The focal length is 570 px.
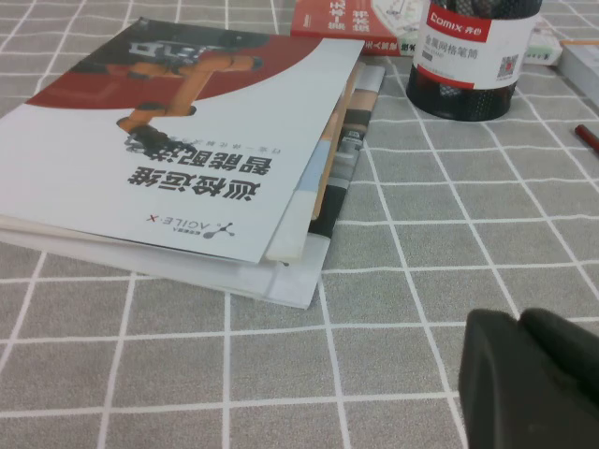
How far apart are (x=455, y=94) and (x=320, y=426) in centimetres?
27.1

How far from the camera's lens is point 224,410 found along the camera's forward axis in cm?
23.5

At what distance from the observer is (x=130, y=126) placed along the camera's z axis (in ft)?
1.22

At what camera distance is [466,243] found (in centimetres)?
31.9

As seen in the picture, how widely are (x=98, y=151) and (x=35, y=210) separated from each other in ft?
0.20

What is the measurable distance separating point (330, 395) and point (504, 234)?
0.15 m

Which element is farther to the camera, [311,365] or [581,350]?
[311,365]

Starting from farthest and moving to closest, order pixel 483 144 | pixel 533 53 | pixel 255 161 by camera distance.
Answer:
pixel 533 53 > pixel 483 144 > pixel 255 161

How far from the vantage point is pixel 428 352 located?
0.857 feet

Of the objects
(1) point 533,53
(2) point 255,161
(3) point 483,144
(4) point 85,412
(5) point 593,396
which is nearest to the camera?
(5) point 593,396

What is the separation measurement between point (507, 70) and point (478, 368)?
341 millimetres

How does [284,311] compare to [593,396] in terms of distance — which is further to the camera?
[284,311]

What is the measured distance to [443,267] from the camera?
0.30 meters

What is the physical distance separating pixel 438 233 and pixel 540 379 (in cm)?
24.5

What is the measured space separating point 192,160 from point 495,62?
0.703 ft

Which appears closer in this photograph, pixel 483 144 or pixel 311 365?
pixel 311 365

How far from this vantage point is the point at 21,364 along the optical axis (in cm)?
24.9

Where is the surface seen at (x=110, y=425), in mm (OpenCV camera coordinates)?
(-73, 78, 229)

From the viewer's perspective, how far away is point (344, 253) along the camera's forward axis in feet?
1.01

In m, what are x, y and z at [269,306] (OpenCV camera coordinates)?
(-0.012, 0.037, 0.277)

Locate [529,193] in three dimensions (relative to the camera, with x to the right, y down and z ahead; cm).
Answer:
(14.7, -2.4, 35.6)

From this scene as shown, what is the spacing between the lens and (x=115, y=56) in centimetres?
45.2

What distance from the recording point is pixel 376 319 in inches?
10.79
